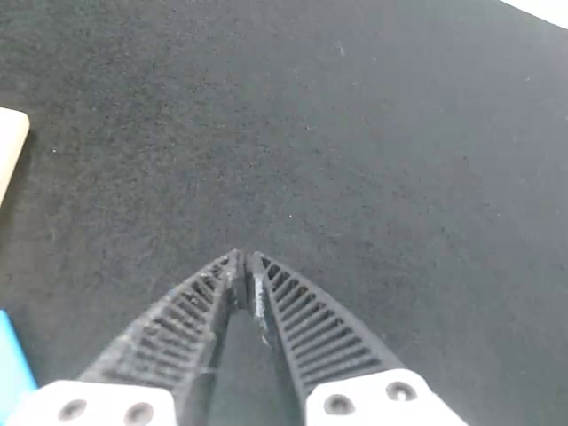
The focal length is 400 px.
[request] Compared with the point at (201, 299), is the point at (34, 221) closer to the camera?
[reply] No.
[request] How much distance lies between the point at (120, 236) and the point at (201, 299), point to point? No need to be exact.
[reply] approx 8cm
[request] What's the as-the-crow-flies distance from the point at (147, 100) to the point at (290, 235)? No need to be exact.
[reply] I'd say 10cm.
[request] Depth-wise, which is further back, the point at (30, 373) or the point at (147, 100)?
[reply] It's the point at (147, 100).
